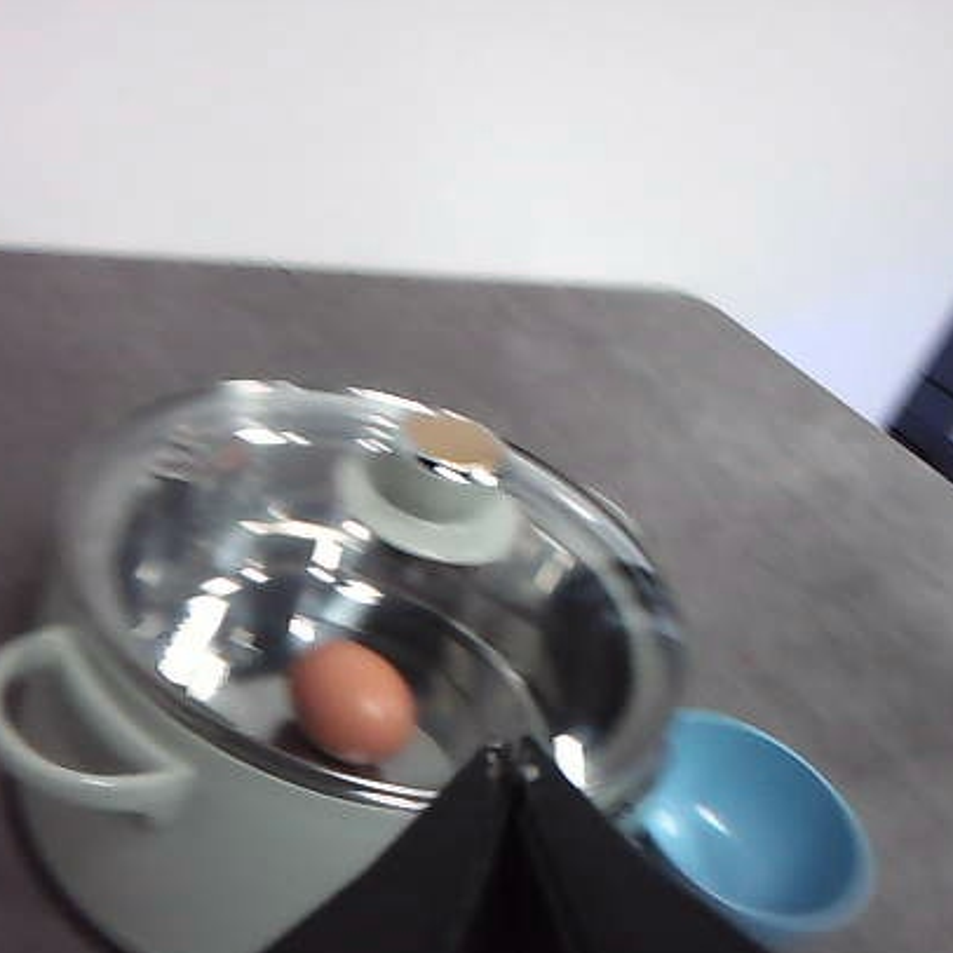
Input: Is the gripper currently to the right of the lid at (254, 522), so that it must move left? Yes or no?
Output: yes
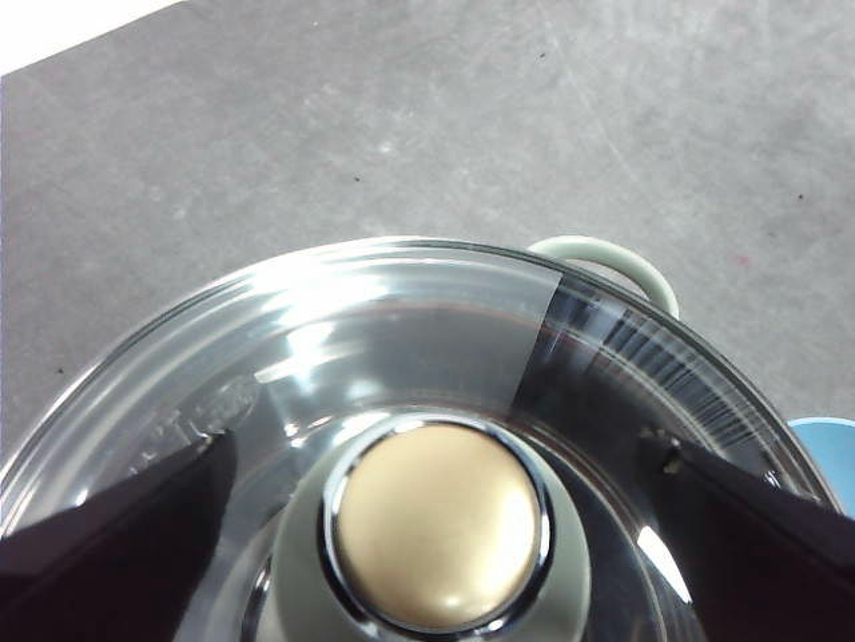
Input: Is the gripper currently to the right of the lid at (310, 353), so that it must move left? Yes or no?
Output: yes
